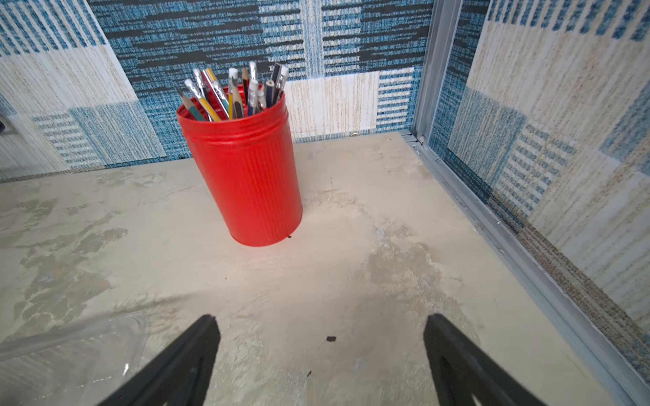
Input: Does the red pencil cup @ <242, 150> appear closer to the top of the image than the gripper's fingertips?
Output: Yes.
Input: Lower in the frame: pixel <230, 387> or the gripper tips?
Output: Pixel <230, 387> is lower in the frame.
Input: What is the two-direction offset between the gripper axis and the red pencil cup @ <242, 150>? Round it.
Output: It's 8 cm to the left and 3 cm up in the gripper's frame.
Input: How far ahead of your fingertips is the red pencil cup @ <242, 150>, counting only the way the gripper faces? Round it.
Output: Roughly 15 cm ahead of the tips.
